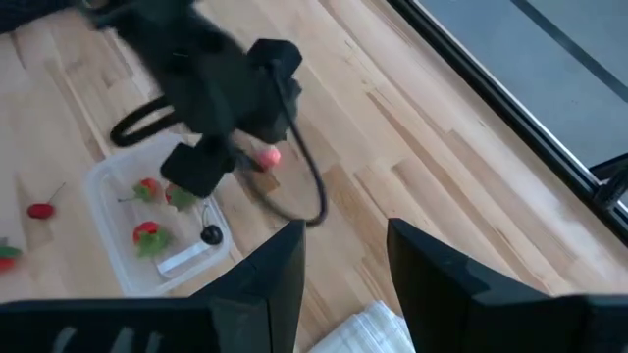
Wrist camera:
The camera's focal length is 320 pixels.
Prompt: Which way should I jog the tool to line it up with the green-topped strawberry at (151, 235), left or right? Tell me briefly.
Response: The answer is left.

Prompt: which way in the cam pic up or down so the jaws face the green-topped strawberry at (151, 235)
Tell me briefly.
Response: Looks like down.

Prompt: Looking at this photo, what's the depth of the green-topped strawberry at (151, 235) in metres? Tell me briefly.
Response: That's 0.374 m.

